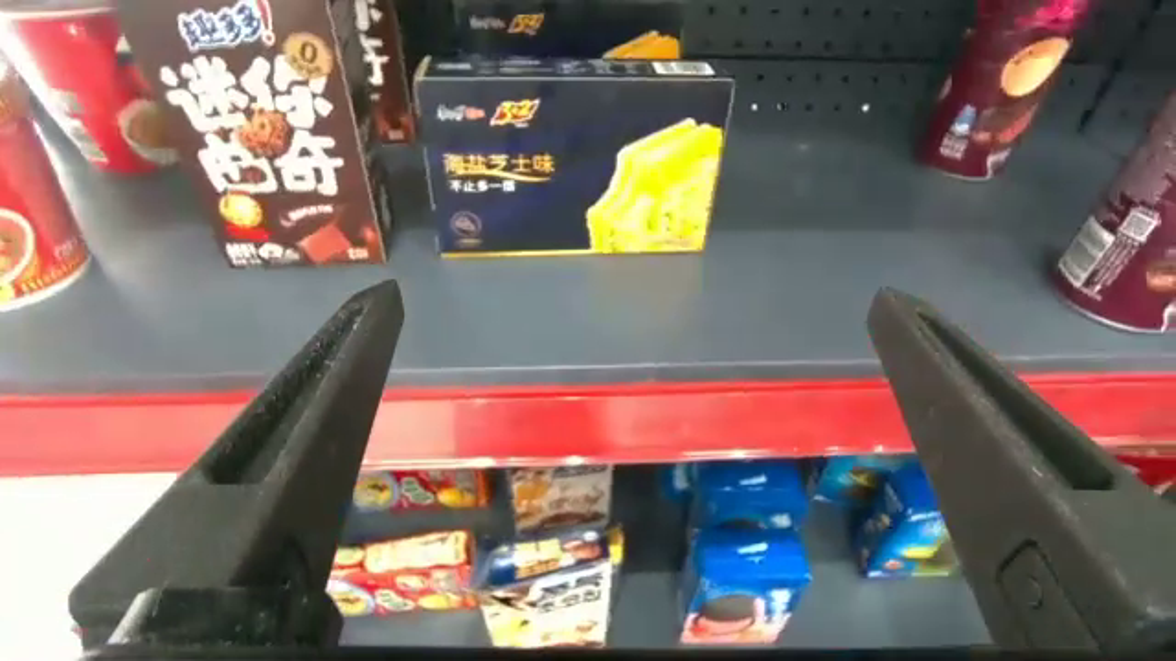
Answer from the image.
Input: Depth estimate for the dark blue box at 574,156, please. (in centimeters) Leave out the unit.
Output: 31.8
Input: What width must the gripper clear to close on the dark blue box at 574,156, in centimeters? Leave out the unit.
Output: 10.3
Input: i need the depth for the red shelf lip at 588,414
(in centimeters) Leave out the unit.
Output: 28.8
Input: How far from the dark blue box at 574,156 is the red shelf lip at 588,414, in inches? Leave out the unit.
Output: 5.3
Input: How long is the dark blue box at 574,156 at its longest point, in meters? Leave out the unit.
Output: 0.157
